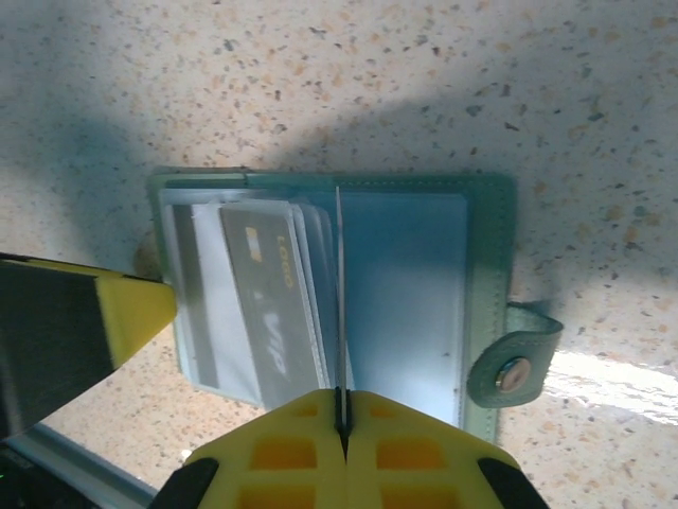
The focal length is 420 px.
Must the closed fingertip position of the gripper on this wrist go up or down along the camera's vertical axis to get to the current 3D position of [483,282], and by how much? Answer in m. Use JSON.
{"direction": "up", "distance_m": 0.027}

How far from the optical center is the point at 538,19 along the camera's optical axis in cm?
10.9

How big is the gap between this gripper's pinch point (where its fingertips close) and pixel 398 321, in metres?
0.053

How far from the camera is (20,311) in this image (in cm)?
13.8

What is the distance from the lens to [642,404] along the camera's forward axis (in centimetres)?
12.0

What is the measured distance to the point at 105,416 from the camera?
280 mm

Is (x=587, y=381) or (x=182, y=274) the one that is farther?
(x=182, y=274)

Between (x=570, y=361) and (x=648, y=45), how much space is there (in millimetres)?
88

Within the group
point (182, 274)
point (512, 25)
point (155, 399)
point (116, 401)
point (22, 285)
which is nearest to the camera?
point (512, 25)

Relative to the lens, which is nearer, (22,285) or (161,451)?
(22,285)

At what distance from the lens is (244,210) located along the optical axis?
0.147m

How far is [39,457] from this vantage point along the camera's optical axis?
355 mm

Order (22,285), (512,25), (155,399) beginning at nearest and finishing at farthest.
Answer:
(512,25) < (22,285) < (155,399)

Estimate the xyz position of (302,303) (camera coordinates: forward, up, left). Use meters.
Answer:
(0.144, -0.016, 0.013)

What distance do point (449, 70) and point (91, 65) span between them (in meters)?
0.175

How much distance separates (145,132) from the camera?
0.192m

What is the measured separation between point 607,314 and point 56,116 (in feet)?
0.885

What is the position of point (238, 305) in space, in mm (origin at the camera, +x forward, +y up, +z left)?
(168, -19, 41)

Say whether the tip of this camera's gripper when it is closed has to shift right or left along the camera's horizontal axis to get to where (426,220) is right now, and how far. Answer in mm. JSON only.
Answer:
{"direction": "right", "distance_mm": 26}

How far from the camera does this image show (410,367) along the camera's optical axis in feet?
0.468

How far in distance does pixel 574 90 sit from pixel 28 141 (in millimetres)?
281

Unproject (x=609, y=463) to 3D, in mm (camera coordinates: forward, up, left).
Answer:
(129, -64, -85)

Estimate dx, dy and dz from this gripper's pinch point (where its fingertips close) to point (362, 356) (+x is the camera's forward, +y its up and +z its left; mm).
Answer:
(58, -1, -7)

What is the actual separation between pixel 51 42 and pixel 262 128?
0.140m

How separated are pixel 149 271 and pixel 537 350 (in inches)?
7.29

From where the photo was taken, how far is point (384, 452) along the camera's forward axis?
6.9cm
